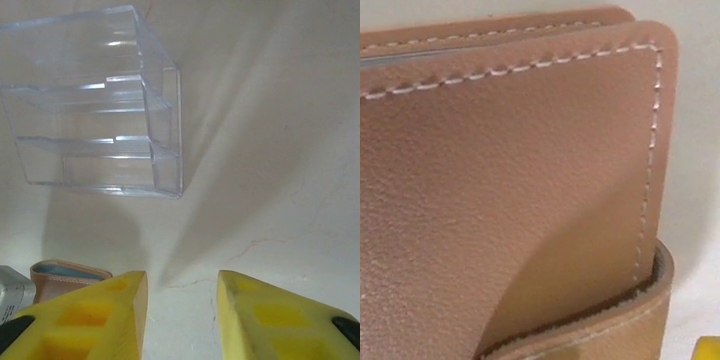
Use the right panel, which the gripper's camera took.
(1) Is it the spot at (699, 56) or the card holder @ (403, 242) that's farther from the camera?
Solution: spot at (699, 56)
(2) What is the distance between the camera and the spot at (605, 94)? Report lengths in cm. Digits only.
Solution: 6.9
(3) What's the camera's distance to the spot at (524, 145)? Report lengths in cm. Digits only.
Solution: 6.6
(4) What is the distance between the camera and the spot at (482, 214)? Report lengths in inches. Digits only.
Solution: 2.6
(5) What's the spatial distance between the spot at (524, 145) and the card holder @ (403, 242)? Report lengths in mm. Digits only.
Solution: 20
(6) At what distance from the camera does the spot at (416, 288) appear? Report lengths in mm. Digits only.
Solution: 66
